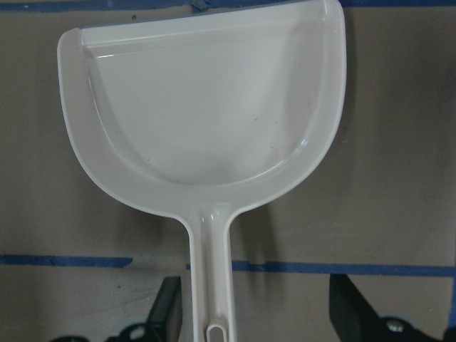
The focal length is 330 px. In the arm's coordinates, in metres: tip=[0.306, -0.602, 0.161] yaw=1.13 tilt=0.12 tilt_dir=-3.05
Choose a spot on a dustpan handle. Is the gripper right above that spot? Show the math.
Dustpan handle: at (212, 297)
Spot straight below the gripper: (252, 230)
Offset right in the image: about -0.029 m
Offset up in the image: about -0.036 m
Image right, in the arm's axes = (cos(yaw), sin(yaw)) = (cos(1.13), sin(1.13)) = (0.427, 0.904)
Image up, in the arm's axes = (-sin(yaw), cos(yaw)) = (-0.904, 0.427)
Move = offset right * image right + offset up * image up = -0.029 * (0.427, 0.904) + (-0.036) * (-0.904, 0.427) = (0.020, -0.042) m
Target = tip + move = (0.306, -0.602) + (0.020, -0.042) = (0.326, -0.644) m
Length of the move = sqrt(0.020^2 + (-0.042)^2) = 0.047 m
Lined up (within 0.02 m)? 0.047 >= 0.02, so no
